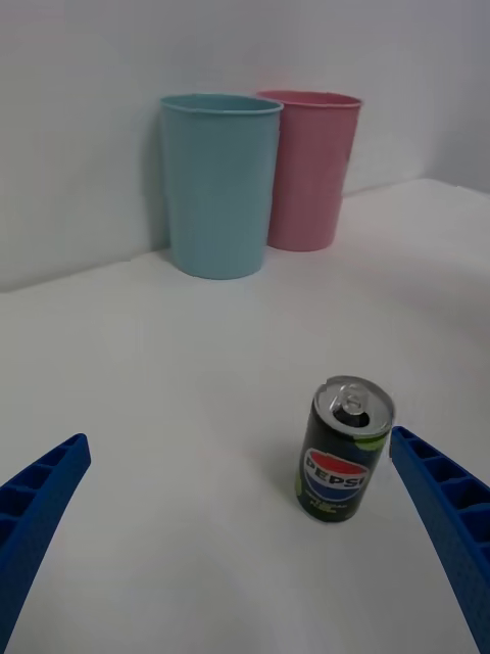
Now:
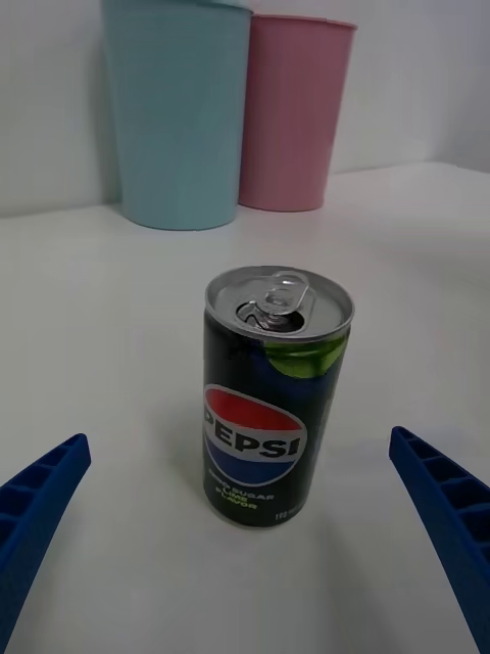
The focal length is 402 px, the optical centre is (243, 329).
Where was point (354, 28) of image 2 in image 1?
[361, 104]
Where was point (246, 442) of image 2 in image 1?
[336, 480]
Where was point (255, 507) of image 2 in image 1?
[335, 511]
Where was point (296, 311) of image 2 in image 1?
[364, 411]
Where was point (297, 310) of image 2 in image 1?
[365, 411]
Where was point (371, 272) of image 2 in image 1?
[381, 315]
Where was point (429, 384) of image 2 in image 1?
[429, 417]
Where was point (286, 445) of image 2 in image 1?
[358, 480]
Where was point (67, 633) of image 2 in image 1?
[244, 585]
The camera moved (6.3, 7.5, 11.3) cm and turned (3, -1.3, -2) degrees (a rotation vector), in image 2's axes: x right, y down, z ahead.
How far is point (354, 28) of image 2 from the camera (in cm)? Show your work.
Match in image 1: (361, 104)
Lens distortion: small
Without the rotation = (361, 104) rotated by (-3, 1.3, 2) degrees = (375, 134)
Disparity in y = 134 − 28 = 106 px
Pixels from centre = 134 − 329 = -195 px
Depth = (focal length × move down − pixels from centre × move ahead) ÷ disparity = (402 × 7.5 − (-195) × 11.3) ÷ 106 = (3015 − (-2203.5)) ÷ 106 = 5218.5 ÷ 106 = 49.2 cm
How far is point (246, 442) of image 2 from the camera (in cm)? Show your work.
Match in image 1: (336, 480)
Lens distortion: small
Without the rotation = (336, 480) rotated by (-3, 1.3, 2) degrees = (342, 509)
Disparity in x = 342 − 246 = 96 px
Pixels from centre = 342 − 243 = 99 px
Depth = (focal length × move right − pixels from centre × move ahead) ÷ disparity = (402 × 6.3 − 99 × 11.3) ÷ 96 = (2532.6 − 1118.7) ÷ 96 = 1413.9 ÷ 96 = 14.7 cm
